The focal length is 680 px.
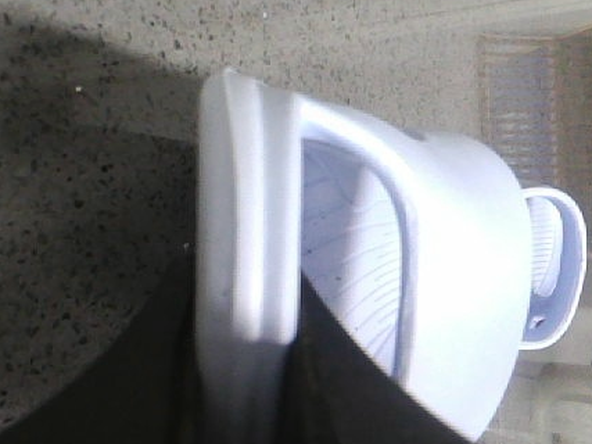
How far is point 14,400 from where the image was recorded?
0.502 ft

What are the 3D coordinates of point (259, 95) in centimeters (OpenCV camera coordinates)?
(-0.6, -2.2, 11.6)

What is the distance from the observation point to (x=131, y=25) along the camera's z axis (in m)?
0.182

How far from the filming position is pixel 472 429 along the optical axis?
0.203 meters

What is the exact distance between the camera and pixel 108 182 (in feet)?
0.576

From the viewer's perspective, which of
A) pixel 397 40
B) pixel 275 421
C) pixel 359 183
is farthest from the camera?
pixel 397 40

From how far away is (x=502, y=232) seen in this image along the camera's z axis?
19.7 cm

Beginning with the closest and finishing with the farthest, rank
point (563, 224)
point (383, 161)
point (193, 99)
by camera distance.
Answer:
point (383, 161), point (193, 99), point (563, 224)

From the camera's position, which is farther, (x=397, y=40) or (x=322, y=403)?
(x=397, y=40)

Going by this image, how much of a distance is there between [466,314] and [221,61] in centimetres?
10.7

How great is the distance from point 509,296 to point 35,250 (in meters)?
0.128

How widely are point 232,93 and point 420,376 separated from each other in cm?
9.4

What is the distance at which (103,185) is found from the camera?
0.174 meters

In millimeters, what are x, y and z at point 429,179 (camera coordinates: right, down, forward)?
(32, -10, 166)

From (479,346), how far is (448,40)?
26.8 centimetres

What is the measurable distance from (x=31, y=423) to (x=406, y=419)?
39 mm

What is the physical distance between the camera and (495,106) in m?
0.504

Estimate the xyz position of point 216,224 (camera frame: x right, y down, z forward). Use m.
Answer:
(-0.012, 0.000, 0.103)

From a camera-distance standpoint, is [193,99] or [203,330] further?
[193,99]

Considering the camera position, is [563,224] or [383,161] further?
[563,224]

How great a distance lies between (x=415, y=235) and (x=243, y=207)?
0.226 feet

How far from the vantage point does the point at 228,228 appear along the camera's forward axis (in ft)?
0.334

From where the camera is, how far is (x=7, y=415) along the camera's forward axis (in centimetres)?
15.2
